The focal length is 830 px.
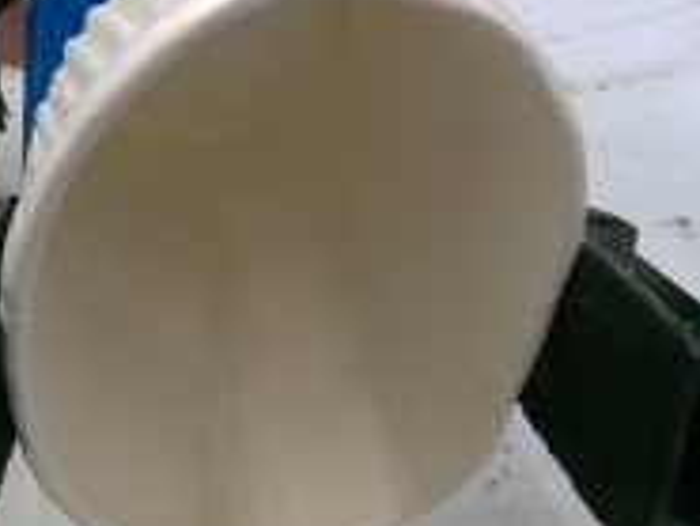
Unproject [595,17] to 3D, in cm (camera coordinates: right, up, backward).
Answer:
(13.2, 13.5, -48.9)

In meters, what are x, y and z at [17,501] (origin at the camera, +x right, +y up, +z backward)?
(-0.099, -0.071, -0.230)

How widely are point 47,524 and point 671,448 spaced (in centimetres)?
19.2

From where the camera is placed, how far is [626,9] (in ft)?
1.61

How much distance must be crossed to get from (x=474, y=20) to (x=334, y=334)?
1.92 inches

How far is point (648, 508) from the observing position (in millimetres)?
85

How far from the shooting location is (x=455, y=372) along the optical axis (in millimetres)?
104

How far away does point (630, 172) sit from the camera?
1.161 feet

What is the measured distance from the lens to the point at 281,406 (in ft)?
0.36

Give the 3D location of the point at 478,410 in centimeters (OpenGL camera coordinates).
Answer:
(1.5, -1.8, -10.3)

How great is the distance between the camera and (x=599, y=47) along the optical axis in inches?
17.90

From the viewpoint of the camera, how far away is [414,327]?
0.353 feet

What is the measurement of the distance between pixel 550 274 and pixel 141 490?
52mm

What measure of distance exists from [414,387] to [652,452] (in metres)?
0.03

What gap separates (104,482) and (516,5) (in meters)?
0.47

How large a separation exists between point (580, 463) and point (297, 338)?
3.9 cm

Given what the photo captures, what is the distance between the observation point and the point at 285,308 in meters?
0.12

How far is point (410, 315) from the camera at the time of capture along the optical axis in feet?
0.35
